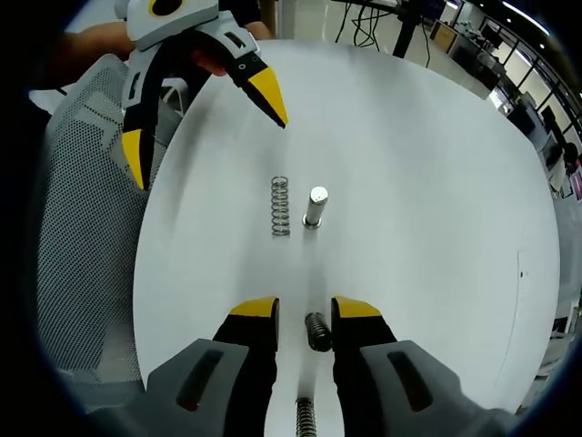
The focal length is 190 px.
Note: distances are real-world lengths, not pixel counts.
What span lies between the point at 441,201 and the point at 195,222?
27.0 cm

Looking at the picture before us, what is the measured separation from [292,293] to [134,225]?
0.731ft

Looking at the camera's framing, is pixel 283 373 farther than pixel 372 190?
No

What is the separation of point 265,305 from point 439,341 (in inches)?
7.64

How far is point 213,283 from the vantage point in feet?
0.501

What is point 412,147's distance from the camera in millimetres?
204

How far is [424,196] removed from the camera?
0.183 metres

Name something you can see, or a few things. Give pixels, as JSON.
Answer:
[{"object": "spring", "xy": [316, 330]}]

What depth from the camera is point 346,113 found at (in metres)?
0.217

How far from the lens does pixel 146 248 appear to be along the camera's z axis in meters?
0.161

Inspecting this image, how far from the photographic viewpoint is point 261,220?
0.562ft

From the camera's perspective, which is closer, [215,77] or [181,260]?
[181,260]

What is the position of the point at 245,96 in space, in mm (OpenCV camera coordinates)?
(-75, -167, 228)

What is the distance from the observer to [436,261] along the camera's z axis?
6.28 inches

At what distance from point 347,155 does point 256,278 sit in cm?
15.3

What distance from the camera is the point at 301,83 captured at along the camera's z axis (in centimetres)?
23.7

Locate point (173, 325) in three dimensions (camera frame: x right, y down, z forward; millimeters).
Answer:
(-122, 107, 137)

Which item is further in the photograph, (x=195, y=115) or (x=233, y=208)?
(x=195, y=115)
